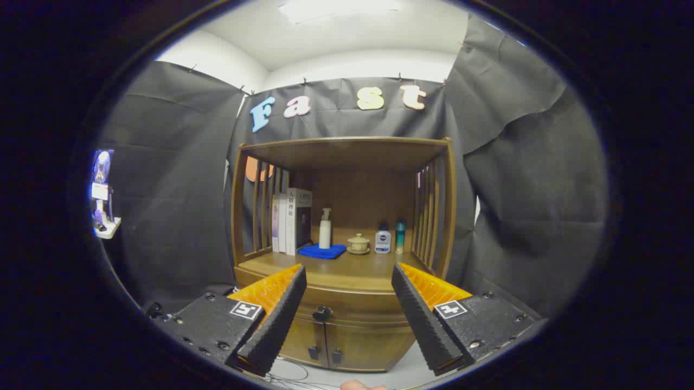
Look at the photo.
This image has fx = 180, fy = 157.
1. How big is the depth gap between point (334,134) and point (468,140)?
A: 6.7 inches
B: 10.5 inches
B
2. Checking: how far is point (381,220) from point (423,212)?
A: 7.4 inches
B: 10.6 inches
A
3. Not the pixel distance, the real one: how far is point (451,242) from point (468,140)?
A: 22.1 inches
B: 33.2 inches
B
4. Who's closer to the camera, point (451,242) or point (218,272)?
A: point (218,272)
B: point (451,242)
B
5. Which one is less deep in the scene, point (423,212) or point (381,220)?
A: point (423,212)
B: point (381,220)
A
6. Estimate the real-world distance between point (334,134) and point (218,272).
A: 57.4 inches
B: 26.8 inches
A
